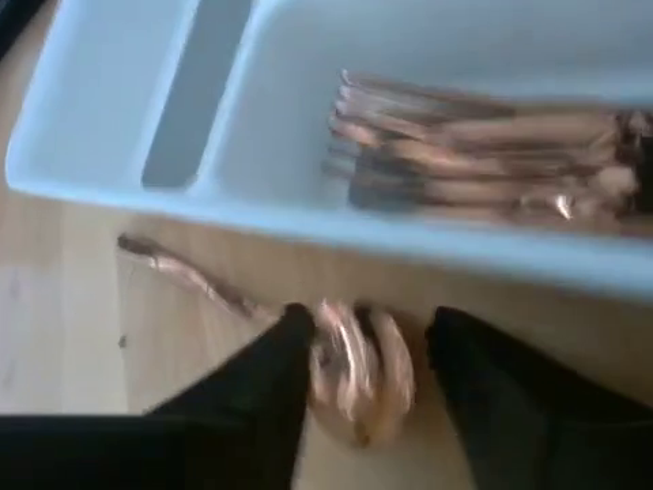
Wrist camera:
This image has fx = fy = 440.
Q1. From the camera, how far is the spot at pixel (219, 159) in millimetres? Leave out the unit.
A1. 100

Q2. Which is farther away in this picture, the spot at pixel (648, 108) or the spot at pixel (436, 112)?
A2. spot at pixel (436, 112)

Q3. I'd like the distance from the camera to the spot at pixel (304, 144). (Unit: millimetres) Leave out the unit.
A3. 113

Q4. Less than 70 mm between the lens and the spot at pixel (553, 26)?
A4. no

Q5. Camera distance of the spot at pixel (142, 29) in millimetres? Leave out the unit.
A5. 202

